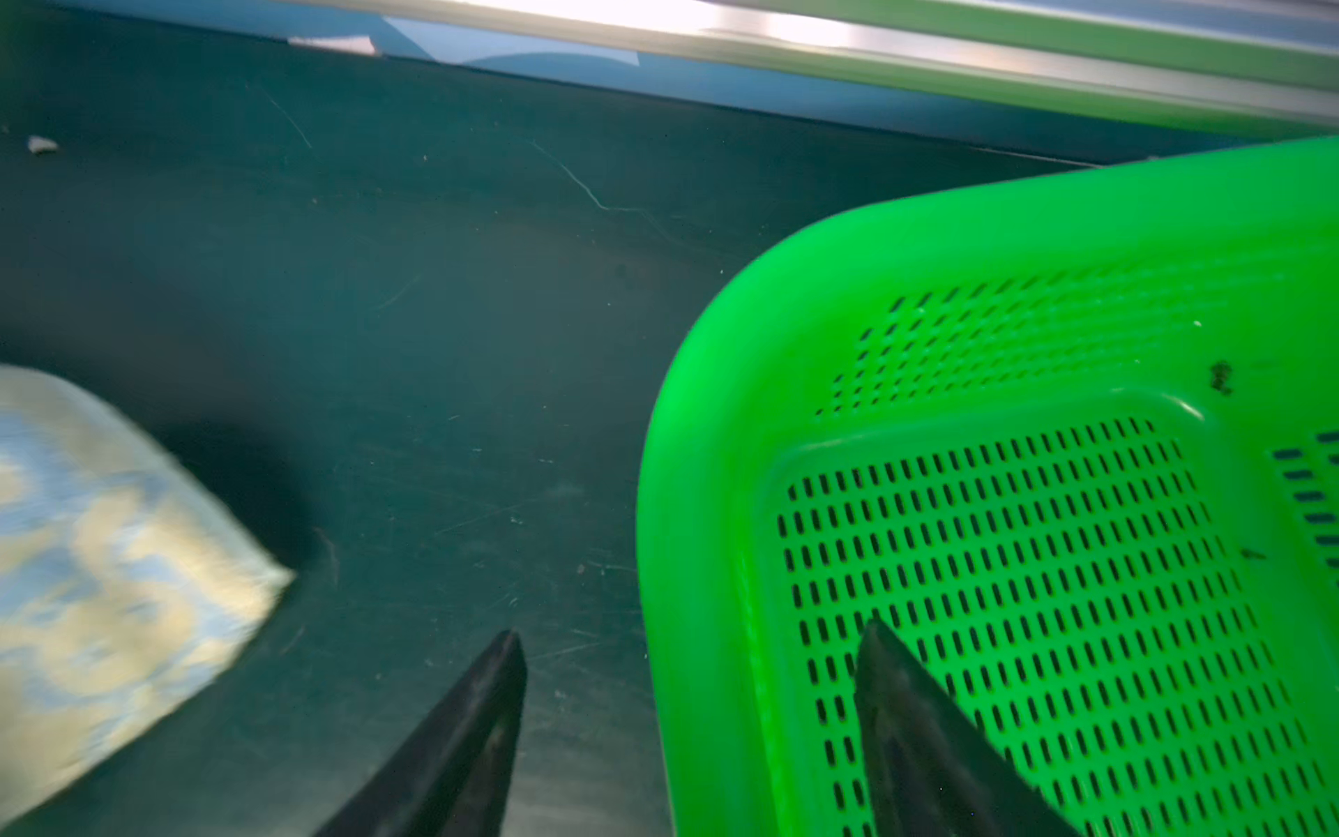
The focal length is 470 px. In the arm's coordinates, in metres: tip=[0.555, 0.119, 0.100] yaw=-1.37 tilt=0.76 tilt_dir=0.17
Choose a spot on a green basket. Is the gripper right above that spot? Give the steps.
Green basket: at (997, 420)
Where the gripper would land: (667, 654)
Error right in the picture ≈ 0.132 m
Error up in the picture ≈ 0.063 m
Picture right, in the arm's axes = (cos(yaw), sin(yaw)) = (cos(-1.37), sin(-1.37)) = (0.199, -0.980)
Picture up, in the arm's axes = (-sin(yaw), cos(yaw)) = (0.980, 0.199)
Move = error right · picture right + error up · picture up = 0.132 · (0.199, -0.980) + 0.063 · (0.980, 0.199) = (0.088, -0.117) m
New position = tip + move = (0.555, 0.119) + (0.088, -0.117) = (0.643, 0.002) m
Distance to move = √(0.088² + (-0.117)²) = 0.146 m
Lined up (within 0.02 m)? 0.146 ≥ 0.02, so no
